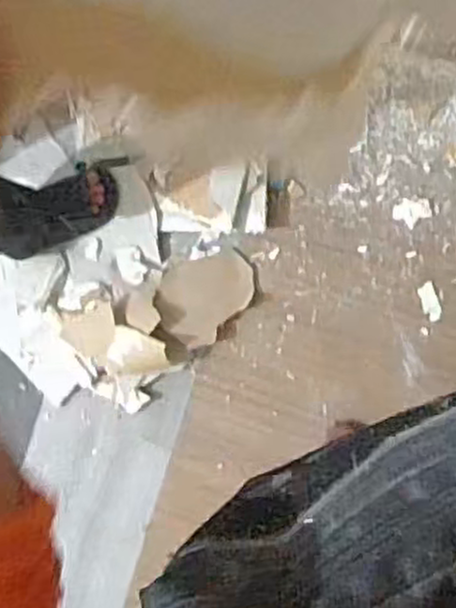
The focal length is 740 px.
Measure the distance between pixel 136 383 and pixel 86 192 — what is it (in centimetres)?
39.8

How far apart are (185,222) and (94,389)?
38.7cm

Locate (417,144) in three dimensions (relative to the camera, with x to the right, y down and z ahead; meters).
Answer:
(0.359, -0.304, 1.397)

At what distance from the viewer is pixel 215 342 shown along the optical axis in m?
1.493

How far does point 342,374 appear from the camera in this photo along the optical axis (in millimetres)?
1484

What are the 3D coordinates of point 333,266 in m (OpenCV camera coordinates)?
(0.211, -0.075, 1.475)

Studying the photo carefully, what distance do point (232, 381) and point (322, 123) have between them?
540mm

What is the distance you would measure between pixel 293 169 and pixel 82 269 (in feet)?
1.553

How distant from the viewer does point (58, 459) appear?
156.6 centimetres

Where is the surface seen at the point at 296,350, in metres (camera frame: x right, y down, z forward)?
(0.140, 0.094, 1.493)

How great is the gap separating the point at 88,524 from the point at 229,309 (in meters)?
0.539

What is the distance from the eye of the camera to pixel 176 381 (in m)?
1.514

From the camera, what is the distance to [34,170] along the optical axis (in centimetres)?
150.8

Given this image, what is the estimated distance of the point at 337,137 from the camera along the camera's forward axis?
56.87 inches

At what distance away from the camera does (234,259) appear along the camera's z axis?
147.1 centimetres

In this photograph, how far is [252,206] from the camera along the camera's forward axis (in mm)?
1450

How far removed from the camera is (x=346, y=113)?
56.43 inches

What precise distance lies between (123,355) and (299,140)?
551 mm
